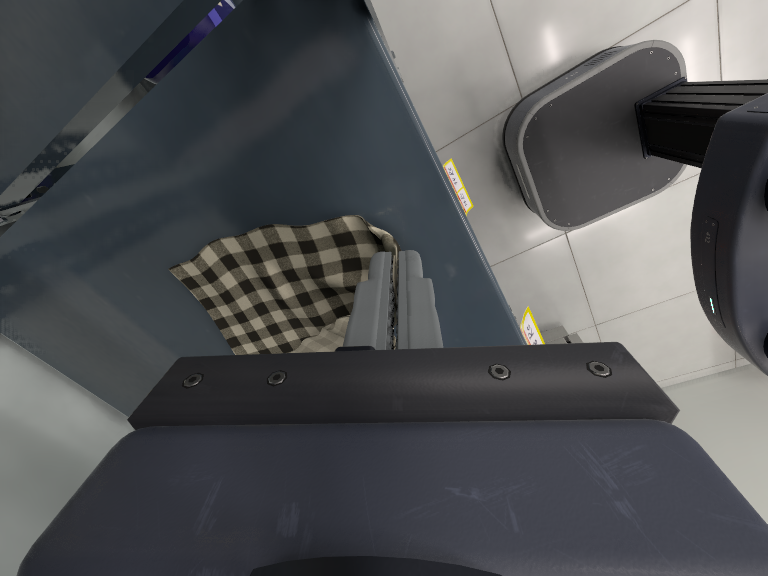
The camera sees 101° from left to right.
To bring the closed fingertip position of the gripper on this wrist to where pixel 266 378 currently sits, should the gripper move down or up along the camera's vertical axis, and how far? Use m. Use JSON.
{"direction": "down", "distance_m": 0.031}

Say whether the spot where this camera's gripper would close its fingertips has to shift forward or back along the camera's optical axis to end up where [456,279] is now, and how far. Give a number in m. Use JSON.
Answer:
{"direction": "forward", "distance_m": 0.048}

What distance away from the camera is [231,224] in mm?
200

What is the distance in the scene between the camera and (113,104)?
23.5 cm

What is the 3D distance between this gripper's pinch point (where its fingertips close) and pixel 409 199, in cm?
4.8

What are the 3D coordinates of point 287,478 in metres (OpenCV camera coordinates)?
(-0.016, 0.032, 0.053)

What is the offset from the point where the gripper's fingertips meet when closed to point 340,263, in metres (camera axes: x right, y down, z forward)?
(-0.035, -0.006, 0.046)

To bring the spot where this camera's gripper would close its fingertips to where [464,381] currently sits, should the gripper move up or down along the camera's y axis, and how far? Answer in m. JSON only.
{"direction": "down", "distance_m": 0.030}

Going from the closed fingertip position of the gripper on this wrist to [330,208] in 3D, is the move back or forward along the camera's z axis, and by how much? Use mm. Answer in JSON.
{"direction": "forward", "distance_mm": 27}

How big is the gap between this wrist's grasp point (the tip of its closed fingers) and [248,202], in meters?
0.103

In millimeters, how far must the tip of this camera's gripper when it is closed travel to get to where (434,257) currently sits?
49

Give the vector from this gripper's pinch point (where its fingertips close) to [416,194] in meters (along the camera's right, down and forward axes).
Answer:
(0.012, -0.044, 0.020)

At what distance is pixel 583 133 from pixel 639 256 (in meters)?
0.806

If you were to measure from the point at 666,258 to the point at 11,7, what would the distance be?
199.1cm

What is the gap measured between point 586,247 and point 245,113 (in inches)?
64.53

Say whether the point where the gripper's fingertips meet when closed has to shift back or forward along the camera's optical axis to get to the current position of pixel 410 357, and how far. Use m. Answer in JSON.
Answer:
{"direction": "back", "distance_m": 0.088}

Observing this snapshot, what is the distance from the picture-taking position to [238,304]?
231mm

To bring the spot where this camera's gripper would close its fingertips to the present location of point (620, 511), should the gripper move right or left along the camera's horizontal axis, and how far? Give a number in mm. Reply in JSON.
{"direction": "right", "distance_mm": 27}

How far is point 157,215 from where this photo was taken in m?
0.200

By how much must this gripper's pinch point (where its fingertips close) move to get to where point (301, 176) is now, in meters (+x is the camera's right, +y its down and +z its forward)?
(-0.054, -0.054, 0.018)
